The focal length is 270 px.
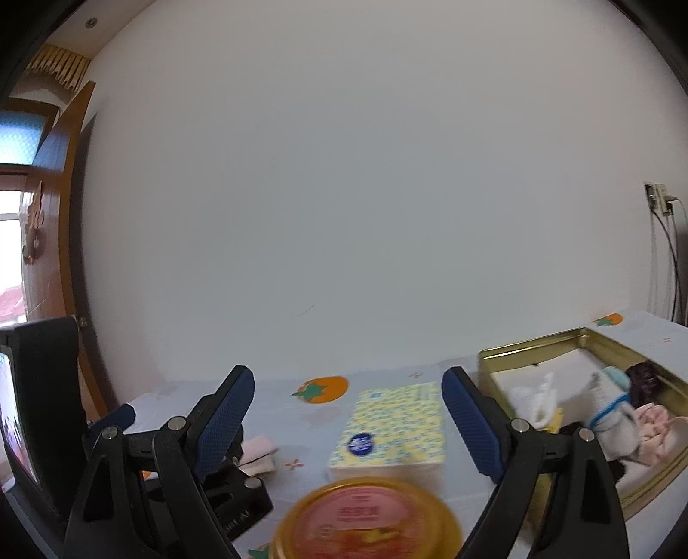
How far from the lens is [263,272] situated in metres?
0.49

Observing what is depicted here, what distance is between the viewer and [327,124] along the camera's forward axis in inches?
16.52

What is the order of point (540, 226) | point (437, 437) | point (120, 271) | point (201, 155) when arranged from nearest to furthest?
point (437, 437) → point (540, 226) → point (201, 155) → point (120, 271)

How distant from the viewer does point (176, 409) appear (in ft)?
1.16

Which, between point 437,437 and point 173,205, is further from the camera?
point 173,205

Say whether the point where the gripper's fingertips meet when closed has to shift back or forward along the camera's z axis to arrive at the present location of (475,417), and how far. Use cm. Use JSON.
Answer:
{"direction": "back", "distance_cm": 5.5}

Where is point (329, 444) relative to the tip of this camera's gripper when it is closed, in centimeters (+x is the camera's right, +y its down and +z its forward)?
(-1.9, 12.2, 12.2)

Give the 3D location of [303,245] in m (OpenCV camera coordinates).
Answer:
(-0.078, -0.091, 0.469)

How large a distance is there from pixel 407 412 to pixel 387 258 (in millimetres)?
296

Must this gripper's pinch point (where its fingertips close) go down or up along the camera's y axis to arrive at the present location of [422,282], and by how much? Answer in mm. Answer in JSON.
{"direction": "up", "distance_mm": 60}

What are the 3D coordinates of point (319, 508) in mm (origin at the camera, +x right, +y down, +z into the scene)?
(-15, 120, 113)

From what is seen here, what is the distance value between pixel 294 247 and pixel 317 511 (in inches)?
16.78

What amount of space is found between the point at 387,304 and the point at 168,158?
64.6cm

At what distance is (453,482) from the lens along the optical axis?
0.518ft

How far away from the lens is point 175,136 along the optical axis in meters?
0.48

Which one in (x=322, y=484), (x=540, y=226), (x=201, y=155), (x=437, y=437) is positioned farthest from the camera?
(x=201, y=155)

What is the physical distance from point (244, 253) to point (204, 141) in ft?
0.98

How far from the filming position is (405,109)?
0.39 m

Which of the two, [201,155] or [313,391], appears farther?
[201,155]

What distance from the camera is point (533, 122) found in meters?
0.34

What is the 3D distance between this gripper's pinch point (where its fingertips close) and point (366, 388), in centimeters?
26.7

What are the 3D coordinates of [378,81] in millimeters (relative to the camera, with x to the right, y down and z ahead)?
(62, -413, 383)

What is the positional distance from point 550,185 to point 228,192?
64.6 cm

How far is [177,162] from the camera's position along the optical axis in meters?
0.49

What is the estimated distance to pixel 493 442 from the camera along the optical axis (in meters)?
0.06

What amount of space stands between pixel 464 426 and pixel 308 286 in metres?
0.42

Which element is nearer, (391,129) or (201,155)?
(391,129)
